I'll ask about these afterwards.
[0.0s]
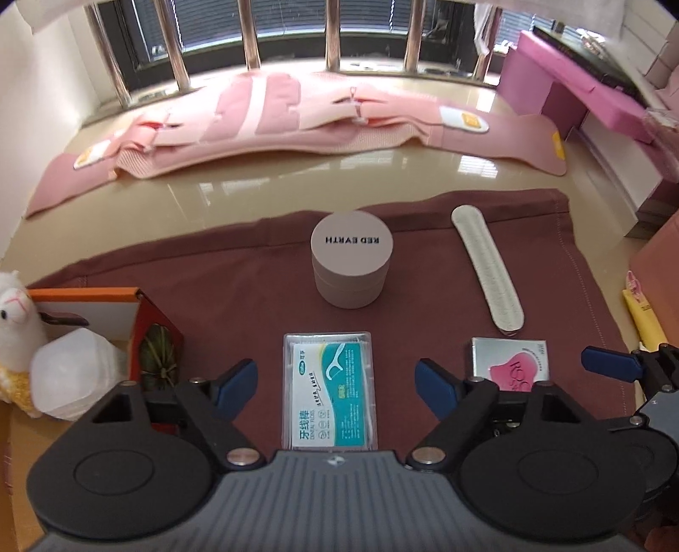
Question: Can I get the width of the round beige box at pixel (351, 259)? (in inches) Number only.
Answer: 2.0

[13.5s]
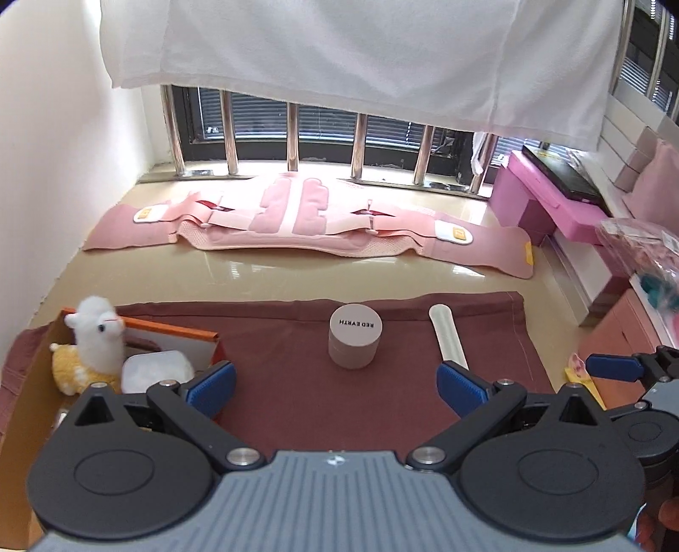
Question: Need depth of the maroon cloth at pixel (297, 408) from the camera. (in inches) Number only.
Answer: 12.0

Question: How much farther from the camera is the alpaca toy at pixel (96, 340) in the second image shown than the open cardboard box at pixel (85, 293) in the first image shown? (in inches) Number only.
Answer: 3.0

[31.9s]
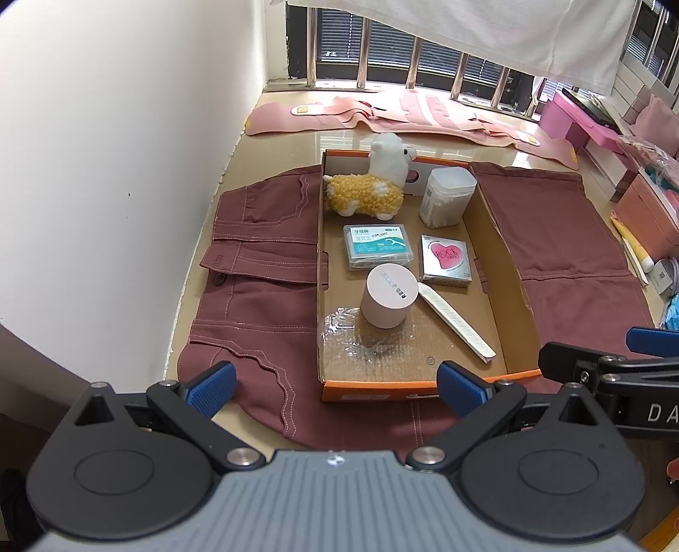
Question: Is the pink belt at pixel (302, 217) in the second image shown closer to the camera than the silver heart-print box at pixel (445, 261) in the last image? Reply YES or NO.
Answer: NO

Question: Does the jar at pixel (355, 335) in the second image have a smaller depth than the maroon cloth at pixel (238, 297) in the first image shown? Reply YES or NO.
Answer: NO

